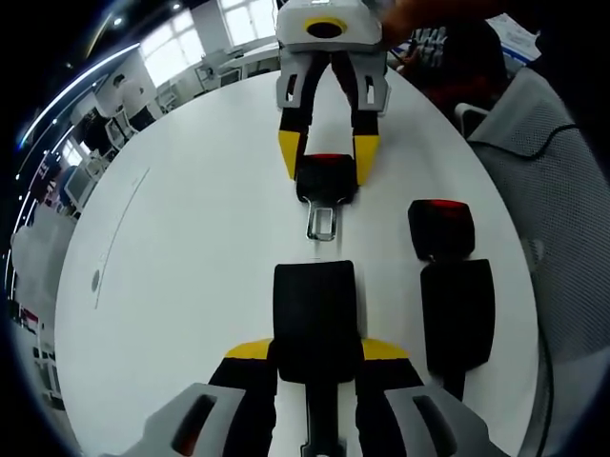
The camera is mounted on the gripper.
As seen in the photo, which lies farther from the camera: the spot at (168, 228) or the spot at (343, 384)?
The spot at (168, 228).
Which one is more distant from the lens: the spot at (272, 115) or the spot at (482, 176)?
The spot at (272, 115).
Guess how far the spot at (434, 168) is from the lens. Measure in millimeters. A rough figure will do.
184 mm.
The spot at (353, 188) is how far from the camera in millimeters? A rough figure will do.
168 mm.
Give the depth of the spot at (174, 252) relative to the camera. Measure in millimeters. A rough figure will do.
178 mm.
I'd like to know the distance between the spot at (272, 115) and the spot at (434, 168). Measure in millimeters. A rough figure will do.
255 mm.
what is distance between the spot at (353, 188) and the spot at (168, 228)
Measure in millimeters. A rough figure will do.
212 mm.
